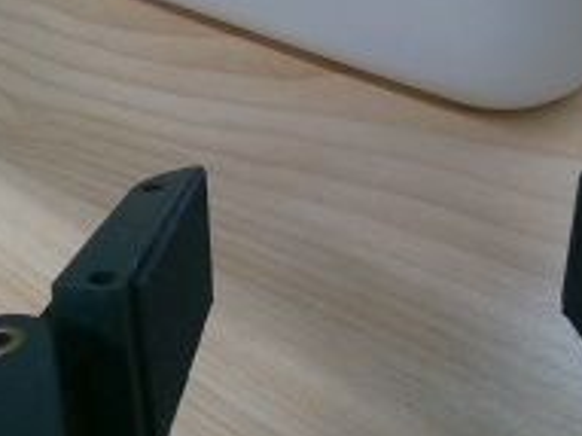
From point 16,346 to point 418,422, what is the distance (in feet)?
0.35

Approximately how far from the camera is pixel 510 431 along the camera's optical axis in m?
0.15

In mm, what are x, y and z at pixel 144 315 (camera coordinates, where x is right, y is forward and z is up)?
(-16, 74, -11)

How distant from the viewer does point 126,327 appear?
0.237 feet

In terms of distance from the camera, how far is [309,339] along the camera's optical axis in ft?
0.54

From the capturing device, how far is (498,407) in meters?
0.15

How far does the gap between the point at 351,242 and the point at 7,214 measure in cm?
10.3

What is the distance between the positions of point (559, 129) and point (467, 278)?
5.2cm

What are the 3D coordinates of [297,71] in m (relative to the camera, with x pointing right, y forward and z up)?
(0.002, 0.205, 0.046)

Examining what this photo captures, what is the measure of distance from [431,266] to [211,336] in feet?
0.19

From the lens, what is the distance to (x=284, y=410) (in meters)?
0.16

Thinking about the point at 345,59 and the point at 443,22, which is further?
the point at 345,59

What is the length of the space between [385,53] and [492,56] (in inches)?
1.19

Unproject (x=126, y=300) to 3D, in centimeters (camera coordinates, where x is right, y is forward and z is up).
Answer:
(-1.7, 7.2, -0.9)

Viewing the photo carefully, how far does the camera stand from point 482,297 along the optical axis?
0.528 ft

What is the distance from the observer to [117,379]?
74 mm

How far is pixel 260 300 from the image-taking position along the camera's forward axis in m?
0.17

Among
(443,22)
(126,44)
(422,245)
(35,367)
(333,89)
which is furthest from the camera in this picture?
(126,44)

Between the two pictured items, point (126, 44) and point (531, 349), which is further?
point (126, 44)

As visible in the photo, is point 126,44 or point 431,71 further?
point 126,44

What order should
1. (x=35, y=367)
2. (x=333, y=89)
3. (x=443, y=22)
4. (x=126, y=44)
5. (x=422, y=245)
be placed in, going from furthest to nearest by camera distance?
1. (x=126, y=44)
2. (x=333, y=89)
3. (x=422, y=245)
4. (x=443, y=22)
5. (x=35, y=367)

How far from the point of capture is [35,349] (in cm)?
6.8

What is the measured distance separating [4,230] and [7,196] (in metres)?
0.01
